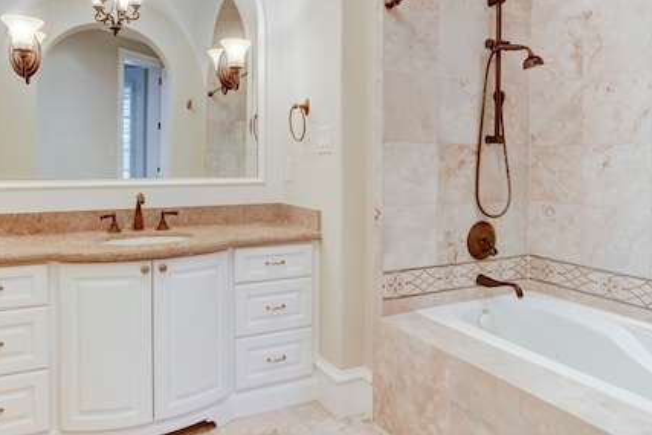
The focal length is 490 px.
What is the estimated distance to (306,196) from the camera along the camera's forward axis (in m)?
2.59

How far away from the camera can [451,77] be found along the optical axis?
233 cm

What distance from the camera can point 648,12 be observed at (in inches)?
80.2

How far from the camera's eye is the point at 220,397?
231 centimetres

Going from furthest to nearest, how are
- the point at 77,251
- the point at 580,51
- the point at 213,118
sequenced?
1. the point at 213,118
2. the point at 580,51
3. the point at 77,251

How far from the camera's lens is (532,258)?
8.86 ft

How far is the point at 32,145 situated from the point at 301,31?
1435 millimetres

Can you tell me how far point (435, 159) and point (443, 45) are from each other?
551 millimetres

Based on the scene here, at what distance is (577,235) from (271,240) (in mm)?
1521

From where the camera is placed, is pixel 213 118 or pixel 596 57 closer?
pixel 596 57

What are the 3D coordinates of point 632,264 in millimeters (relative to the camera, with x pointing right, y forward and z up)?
(1385, 2216, -209)

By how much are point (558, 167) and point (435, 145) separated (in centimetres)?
70

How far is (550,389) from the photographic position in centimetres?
154

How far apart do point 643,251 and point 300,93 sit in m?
1.80

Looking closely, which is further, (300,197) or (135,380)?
(300,197)

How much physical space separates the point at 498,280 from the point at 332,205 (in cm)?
101

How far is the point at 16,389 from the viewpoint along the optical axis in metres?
1.96

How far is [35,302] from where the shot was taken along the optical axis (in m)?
1.95

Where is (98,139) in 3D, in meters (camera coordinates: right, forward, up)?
(-1.15, 2.49, 0.40)

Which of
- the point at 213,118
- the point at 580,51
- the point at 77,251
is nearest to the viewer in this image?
the point at 77,251

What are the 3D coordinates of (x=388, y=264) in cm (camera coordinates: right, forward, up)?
(29, 229, -21)

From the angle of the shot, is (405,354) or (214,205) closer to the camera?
(405,354)

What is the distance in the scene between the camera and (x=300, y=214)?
262 cm
